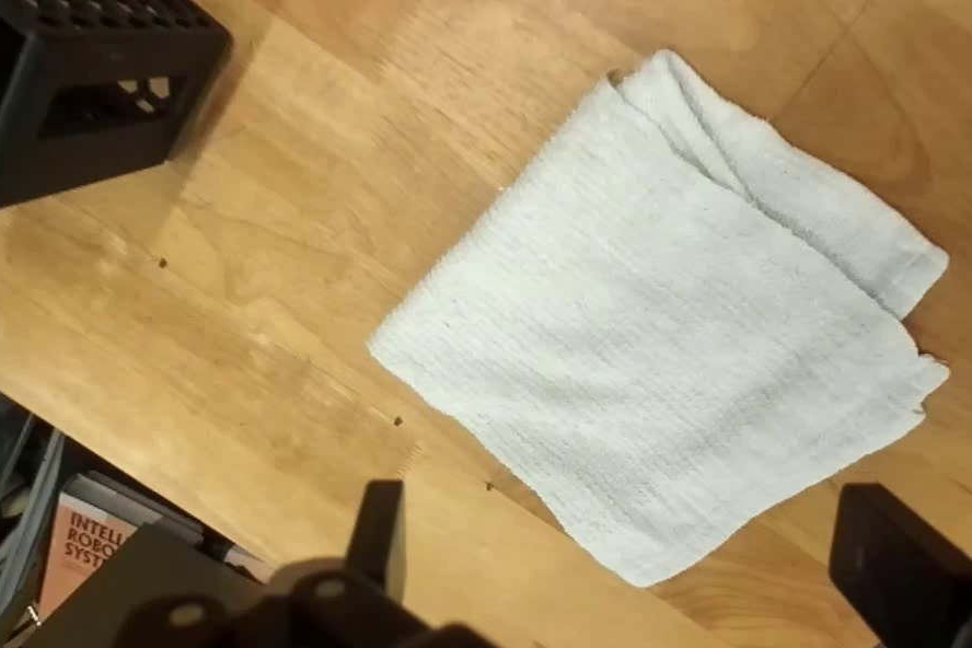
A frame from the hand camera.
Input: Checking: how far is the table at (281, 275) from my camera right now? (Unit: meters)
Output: 0.440
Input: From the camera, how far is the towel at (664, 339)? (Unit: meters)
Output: 0.407
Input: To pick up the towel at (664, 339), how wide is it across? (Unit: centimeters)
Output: 22.1
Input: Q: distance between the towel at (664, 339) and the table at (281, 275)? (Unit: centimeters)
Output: 20.8
